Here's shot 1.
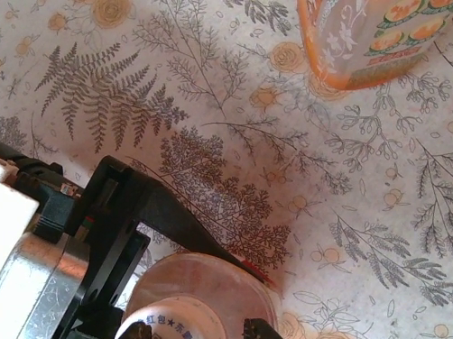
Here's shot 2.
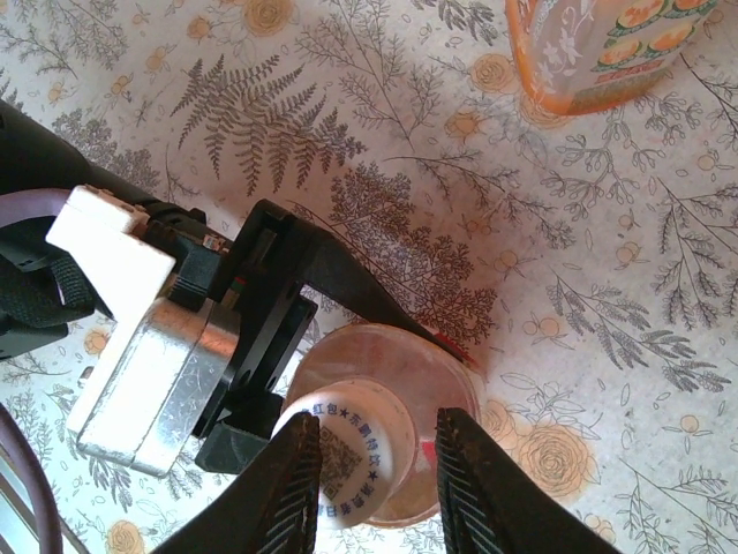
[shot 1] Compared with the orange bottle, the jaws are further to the left in the image.
